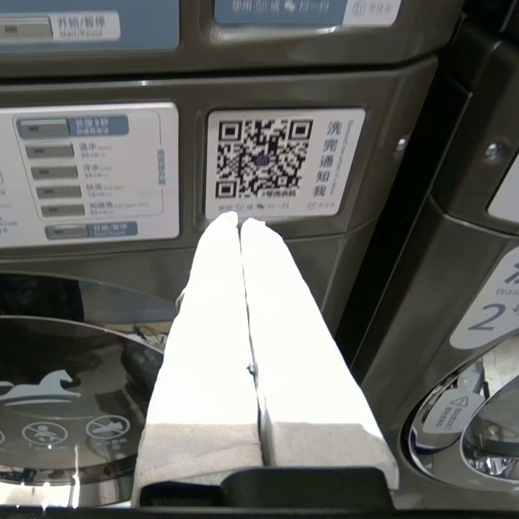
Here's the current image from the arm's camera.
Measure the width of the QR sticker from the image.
100 millimetres

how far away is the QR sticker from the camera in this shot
313 millimetres

